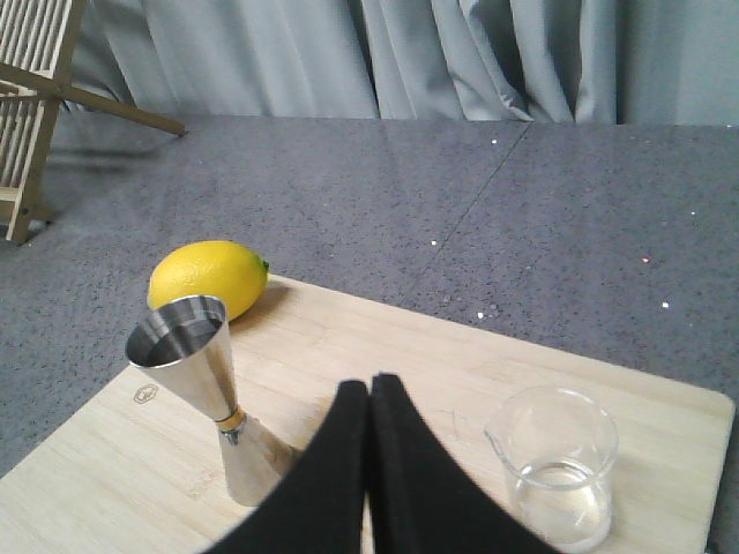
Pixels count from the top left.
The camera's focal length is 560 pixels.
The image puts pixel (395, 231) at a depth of 20.5 inches.
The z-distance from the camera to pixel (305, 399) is 14.2 inches.
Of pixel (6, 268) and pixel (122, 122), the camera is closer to pixel (6, 268).
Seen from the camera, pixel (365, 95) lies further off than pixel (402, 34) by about 3.9 inches.
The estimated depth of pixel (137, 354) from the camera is 10.3 inches.
